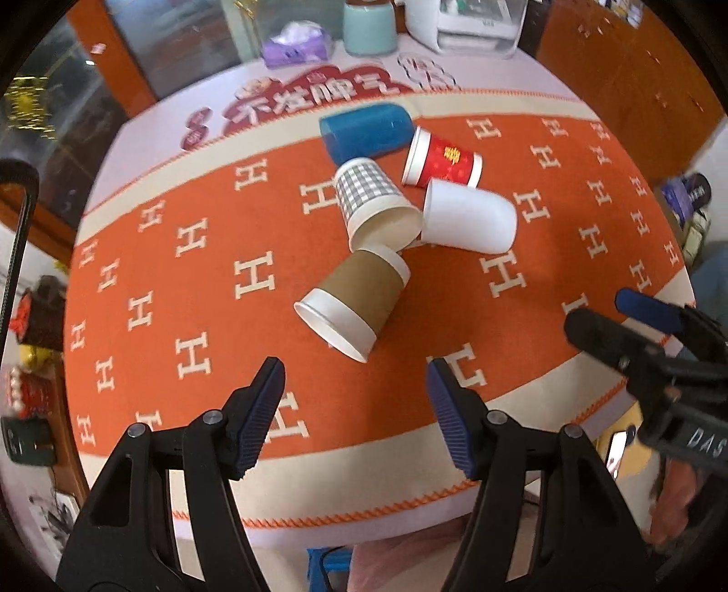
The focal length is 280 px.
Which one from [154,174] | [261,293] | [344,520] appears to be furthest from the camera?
[154,174]

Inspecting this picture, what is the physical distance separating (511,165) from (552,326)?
0.31 m

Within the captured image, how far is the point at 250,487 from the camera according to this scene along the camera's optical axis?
294 millimetres

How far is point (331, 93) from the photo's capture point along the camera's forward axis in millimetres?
538

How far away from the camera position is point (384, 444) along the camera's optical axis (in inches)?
12.35

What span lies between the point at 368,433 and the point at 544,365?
10.48 inches

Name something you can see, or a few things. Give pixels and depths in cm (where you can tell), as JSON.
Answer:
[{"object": "brown-sleeved cup", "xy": [352, 303]}, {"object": "checked cup", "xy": [375, 203], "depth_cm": 29.1}, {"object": "blue cup", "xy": [364, 130], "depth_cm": 35.8}, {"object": "white cup", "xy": [470, 214], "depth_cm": 30.3}, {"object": "orange cloth", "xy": [190, 254], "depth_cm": 41.7}, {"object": "red cup", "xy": [443, 159], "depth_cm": 31.7}]

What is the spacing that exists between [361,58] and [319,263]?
2.114 ft

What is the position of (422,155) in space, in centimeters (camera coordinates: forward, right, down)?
(32.0, 8.1, -16.6)

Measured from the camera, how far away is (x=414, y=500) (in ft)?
0.93

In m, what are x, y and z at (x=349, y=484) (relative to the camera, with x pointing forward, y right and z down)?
(0.298, -0.011, 0.255)

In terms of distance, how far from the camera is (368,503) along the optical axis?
0.29 meters

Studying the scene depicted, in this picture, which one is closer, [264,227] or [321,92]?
[264,227]

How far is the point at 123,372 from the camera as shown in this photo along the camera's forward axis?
1.181 feet

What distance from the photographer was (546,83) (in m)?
0.58

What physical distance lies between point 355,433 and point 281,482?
0.414ft

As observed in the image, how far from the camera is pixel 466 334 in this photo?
350 millimetres

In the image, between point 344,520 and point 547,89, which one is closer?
point 344,520
